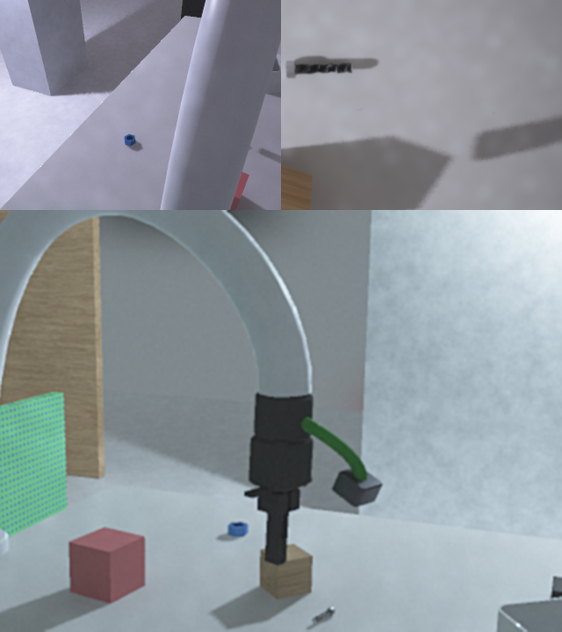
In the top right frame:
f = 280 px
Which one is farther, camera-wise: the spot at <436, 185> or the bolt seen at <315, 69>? The spot at <436, 185>.
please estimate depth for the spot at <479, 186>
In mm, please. 208 mm.
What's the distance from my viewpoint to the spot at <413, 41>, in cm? 15.0 cm.
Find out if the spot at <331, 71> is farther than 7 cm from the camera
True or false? True.
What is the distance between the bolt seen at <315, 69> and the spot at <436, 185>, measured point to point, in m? 0.117 m.
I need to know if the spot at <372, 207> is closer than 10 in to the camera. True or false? True.
